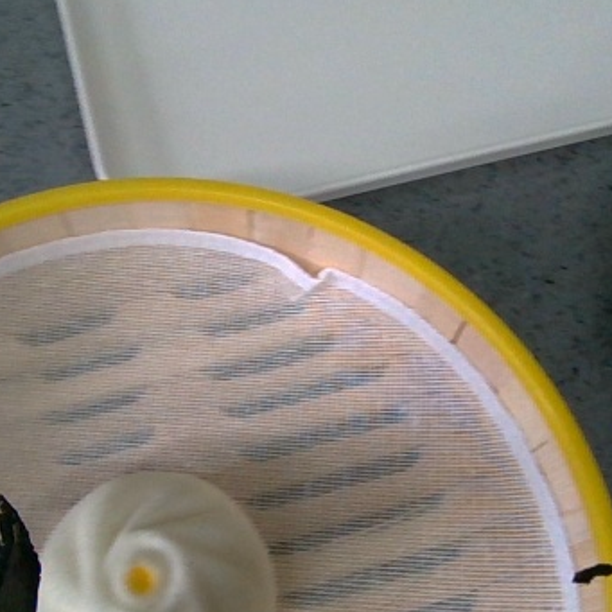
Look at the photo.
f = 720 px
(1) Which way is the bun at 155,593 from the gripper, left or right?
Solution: left
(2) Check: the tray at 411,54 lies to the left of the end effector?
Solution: No.
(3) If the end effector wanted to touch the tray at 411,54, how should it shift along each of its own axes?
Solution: Right: 2.1 inches, up: 1.9 inches, forward: 10.1 inches.
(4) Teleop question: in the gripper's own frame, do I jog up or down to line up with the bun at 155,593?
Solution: Down.
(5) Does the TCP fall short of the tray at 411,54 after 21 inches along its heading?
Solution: No.
